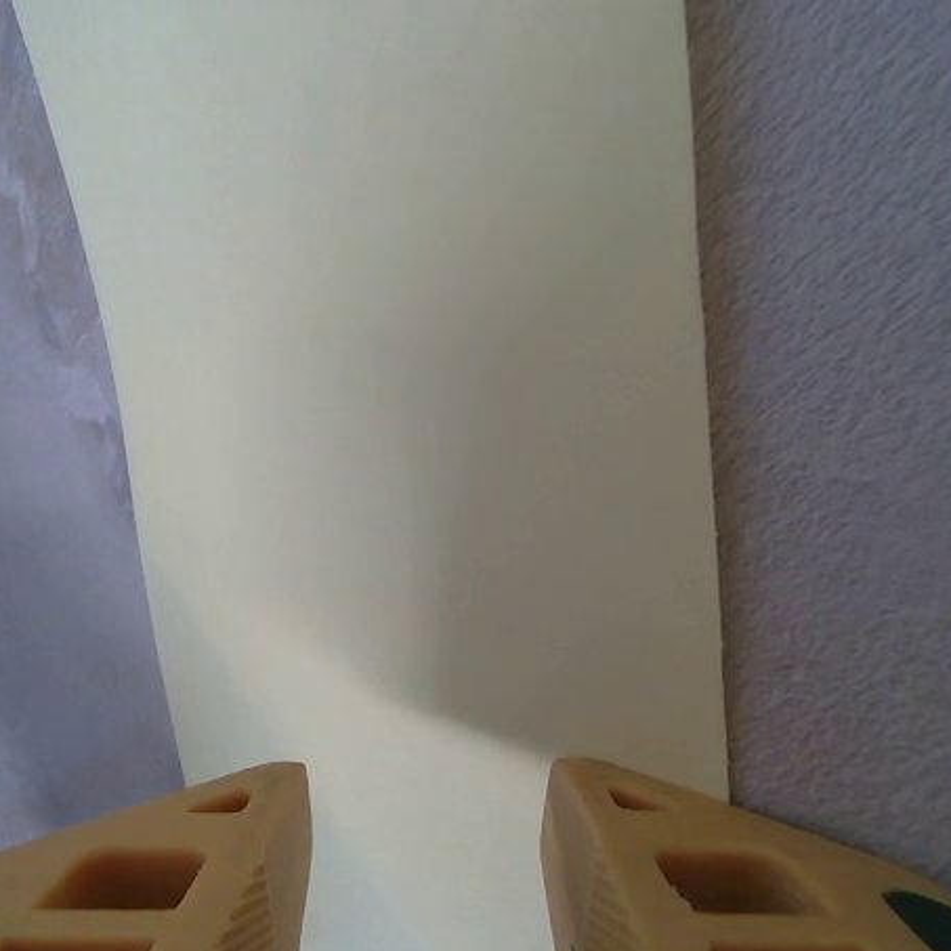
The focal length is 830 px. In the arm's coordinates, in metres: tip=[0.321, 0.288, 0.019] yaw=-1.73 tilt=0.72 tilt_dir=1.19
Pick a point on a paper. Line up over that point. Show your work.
Paper: pixel (389, 231)
Going straight down, the gripper lands at: (480, 763)
Offset right in the image: about -0.012 m
Offset up in the image: about 0.061 m
Image right, in the arm's axes = (cos(yaw), sin(yaw)) = (cos(-1.73), sin(-1.73)) = (-0.159, -0.987)
Image up, in the arm's axes = (-sin(yaw), cos(yaw)) = (0.987, -0.159)
Move = offset right * image right + offset up * image up = -0.012 * (-0.159, -0.987) + 0.061 * (0.987, -0.159) = (0.062, 0.002) m
Target = tip + move = (0.321, 0.288) + (0.062, 0.002) = (0.383, 0.290) m
Length of the move = sqrt(0.062^2 + 0.002^2) = 0.062 m
Lined up already (within 0.02 m)? 0.062 >= 0.02, so no
